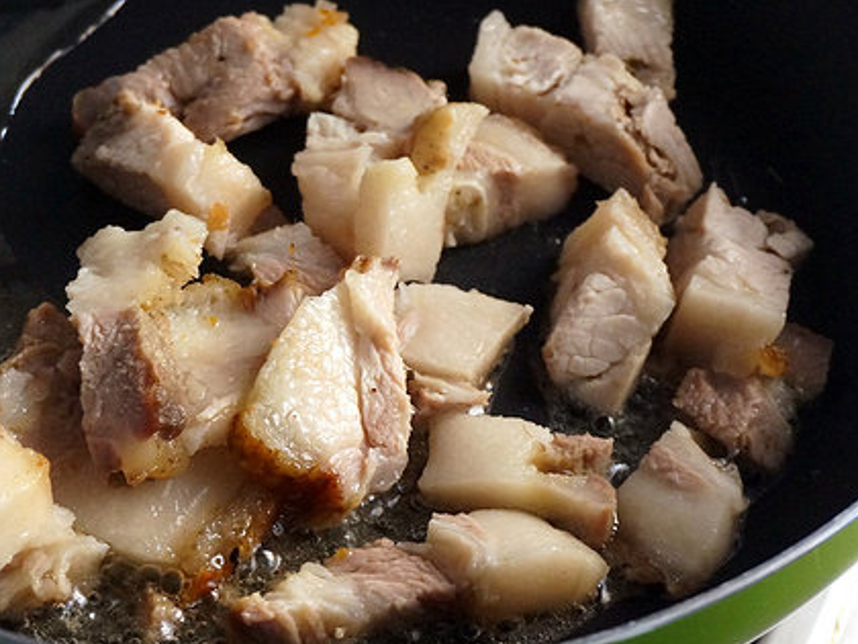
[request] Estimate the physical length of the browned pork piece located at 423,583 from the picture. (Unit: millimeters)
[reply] 60
